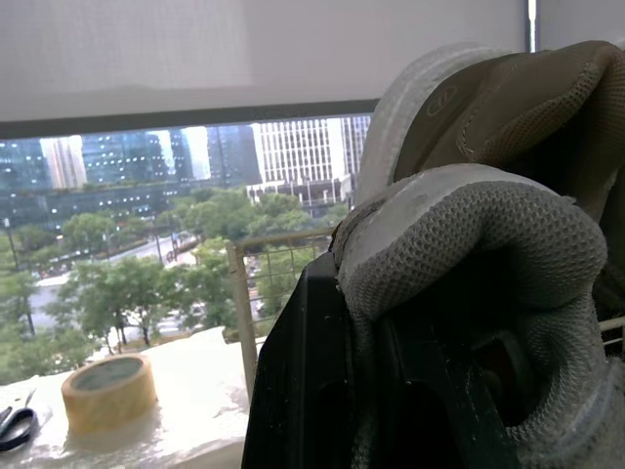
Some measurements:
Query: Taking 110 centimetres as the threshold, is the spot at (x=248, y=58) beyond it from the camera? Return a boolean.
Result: false
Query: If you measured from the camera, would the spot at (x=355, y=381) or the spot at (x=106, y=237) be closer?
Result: spot at (x=355, y=381)
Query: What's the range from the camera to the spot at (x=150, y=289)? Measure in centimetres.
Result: 81.5
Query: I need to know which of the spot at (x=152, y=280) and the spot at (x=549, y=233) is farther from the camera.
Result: spot at (x=152, y=280)
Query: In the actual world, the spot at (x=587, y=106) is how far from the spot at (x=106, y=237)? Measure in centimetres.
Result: 85.2
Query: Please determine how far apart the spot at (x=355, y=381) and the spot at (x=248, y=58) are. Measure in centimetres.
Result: 80.3
